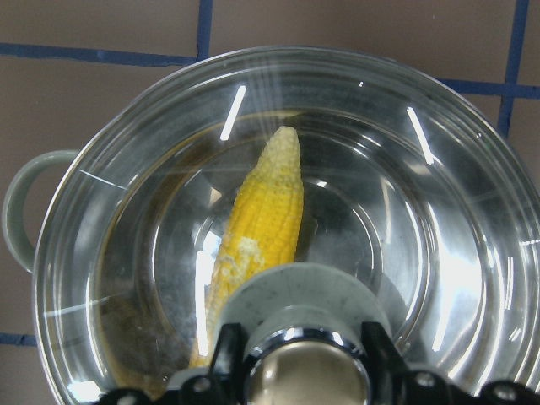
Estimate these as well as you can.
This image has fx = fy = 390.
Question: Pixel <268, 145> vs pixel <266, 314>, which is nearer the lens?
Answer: pixel <266, 314>

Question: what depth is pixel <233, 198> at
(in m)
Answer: 0.273m

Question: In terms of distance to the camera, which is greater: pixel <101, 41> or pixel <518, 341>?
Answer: pixel <101, 41>

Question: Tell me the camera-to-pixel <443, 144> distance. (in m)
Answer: 0.188m

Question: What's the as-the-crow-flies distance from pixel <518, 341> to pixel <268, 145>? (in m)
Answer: 0.171m

